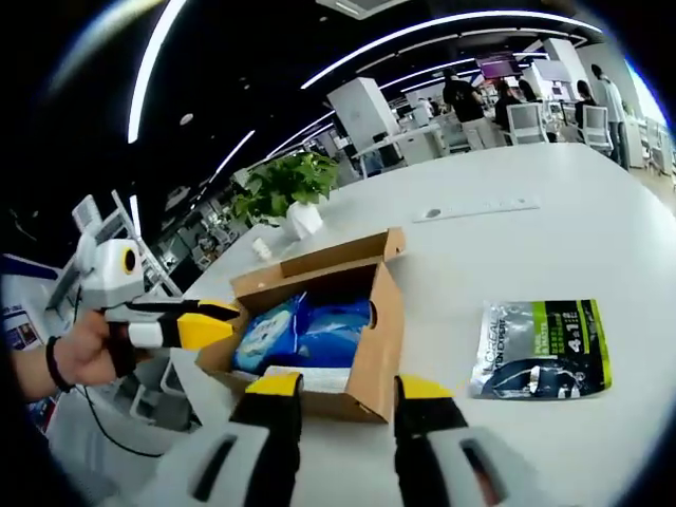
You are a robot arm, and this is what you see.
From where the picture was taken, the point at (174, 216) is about 464 centimeters away.
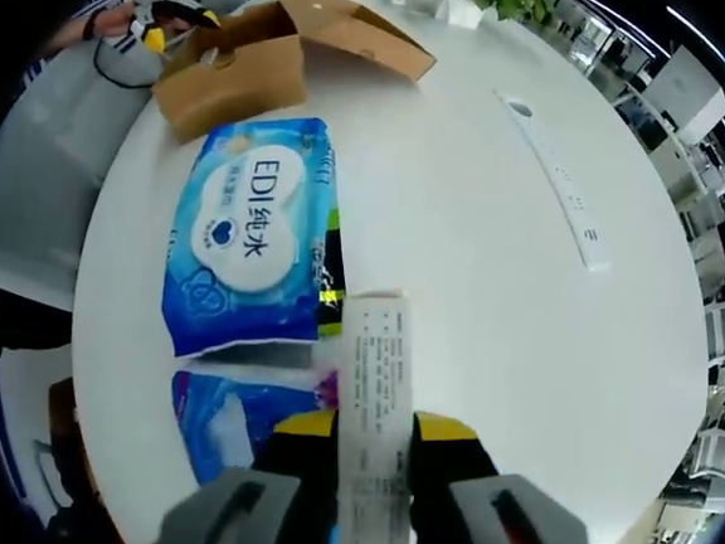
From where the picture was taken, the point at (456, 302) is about 18 centimeters away.
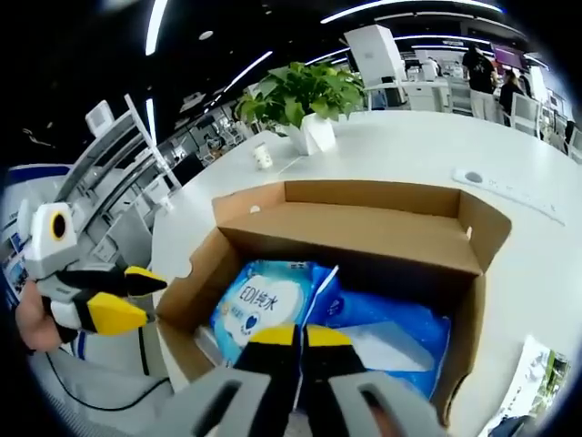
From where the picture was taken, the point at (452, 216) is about 19 centimeters away.
